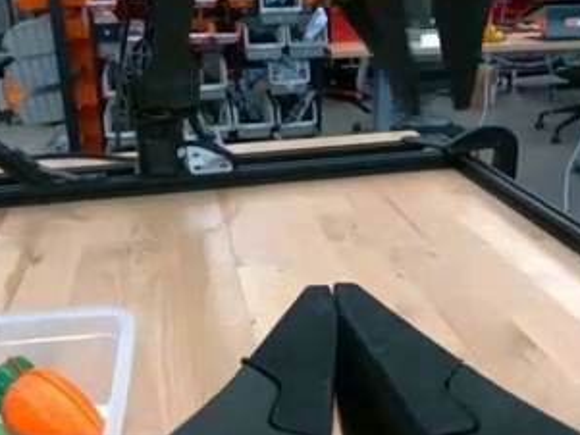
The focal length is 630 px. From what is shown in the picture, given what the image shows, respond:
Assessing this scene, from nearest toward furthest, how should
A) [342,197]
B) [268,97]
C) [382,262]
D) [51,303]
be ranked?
1. [51,303]
2. [382,262]
3. [342,197]
4. [268,97]

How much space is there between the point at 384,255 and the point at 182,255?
19.0cm

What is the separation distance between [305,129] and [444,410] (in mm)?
2506

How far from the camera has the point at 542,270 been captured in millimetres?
546

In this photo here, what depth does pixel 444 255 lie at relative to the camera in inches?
22.70

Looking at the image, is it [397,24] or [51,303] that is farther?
[51,303]

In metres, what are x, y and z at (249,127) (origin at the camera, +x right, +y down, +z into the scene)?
(-0.163, -0.358, 2.476)

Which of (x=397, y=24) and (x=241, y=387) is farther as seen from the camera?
(x=397, y=24)

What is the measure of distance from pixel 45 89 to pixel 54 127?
32.0 centimetres

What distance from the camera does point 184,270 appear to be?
55.9cm

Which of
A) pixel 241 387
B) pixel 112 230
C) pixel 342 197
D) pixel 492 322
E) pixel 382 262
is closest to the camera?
pixel 241 387

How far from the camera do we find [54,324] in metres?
0.39

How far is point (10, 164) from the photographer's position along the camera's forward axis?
0.70 metres

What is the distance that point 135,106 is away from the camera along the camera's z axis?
68.8 cm

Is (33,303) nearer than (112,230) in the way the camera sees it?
Yes

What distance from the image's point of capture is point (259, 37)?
2.37 meters

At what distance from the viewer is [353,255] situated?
1.915ft

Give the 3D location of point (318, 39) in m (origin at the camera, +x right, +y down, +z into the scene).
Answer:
(0.111, -0.693, 2.406)

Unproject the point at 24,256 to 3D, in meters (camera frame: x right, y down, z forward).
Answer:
(-0.256, 0.038, 0.588)

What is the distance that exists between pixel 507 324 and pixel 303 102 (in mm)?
2127

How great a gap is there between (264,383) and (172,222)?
603 mm

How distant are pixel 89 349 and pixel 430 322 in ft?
0.81

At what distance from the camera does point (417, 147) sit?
33.23 inches
